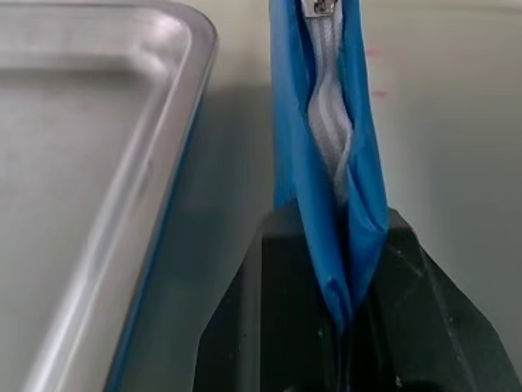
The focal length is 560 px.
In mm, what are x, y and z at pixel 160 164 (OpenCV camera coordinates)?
(-30, -9, 167)

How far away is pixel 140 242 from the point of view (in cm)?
14.6

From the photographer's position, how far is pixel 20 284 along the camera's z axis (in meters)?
0.17

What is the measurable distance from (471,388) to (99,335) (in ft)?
0.29

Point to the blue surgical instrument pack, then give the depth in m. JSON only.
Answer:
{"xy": [332, 145], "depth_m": 0.083}

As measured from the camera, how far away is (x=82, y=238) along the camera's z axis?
0.594 ft

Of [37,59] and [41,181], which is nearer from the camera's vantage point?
[41,181]

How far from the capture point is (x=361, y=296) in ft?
0.23

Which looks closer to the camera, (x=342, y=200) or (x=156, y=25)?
(x=342, y=200)

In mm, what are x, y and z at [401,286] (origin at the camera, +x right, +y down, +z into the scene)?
(17, 11, 68)

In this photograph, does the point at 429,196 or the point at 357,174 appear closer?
the point at 357,174

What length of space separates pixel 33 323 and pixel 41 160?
0.07m

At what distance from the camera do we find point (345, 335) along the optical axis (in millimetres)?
70

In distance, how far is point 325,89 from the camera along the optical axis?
9.0 centimetres

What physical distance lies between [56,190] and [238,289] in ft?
0.47

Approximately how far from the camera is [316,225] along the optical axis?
0.240 ft

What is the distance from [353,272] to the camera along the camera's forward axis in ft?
0.23
